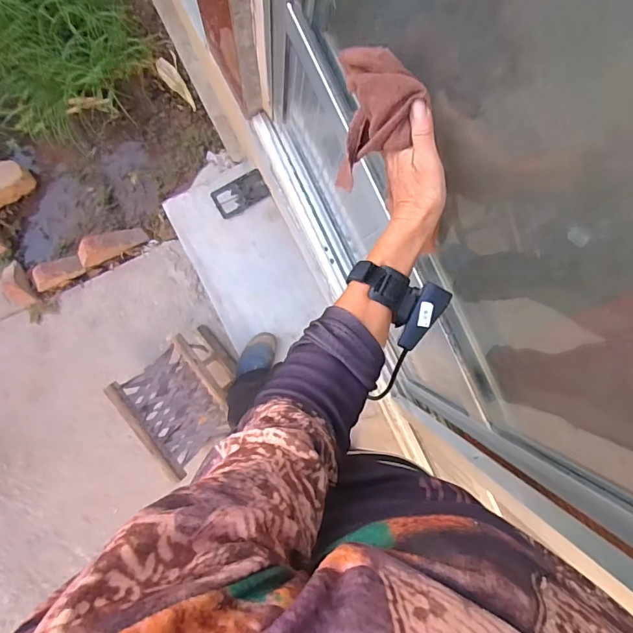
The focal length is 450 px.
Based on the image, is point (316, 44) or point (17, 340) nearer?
point (316, 44)

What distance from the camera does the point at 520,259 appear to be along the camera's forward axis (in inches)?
49.89

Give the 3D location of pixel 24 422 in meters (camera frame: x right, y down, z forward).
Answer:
(-0.962, 0.349, 1.482)

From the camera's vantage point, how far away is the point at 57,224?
1427mm

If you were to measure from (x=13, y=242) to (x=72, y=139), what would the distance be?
372 mm

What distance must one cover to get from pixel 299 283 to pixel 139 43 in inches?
34.22

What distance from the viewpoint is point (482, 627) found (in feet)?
0.560

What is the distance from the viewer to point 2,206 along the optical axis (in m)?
1.374

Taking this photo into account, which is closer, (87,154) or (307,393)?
(307,393)

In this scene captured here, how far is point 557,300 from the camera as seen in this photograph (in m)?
1.213

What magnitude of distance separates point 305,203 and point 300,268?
0.242 meters

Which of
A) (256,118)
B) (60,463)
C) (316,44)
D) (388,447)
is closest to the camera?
(316,44)

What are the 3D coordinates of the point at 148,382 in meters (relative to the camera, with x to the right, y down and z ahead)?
(-0.450, 0.177, 1.208)

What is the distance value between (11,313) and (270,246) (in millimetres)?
876

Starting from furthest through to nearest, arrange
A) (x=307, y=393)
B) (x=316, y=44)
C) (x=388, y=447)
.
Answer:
(x=388, y=447), (x=316, y=44), (x=307, y=393)

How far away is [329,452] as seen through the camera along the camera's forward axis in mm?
336

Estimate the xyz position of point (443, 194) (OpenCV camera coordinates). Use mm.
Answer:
(120, -116, 426)

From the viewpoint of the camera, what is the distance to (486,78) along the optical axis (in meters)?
1.680

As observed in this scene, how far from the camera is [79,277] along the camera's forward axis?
1430 millimetres

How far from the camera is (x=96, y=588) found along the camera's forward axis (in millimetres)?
154

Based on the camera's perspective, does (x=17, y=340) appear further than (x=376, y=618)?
Yes

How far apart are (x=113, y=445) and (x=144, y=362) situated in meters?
0.285

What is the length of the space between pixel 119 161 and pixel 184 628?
155.1 cm
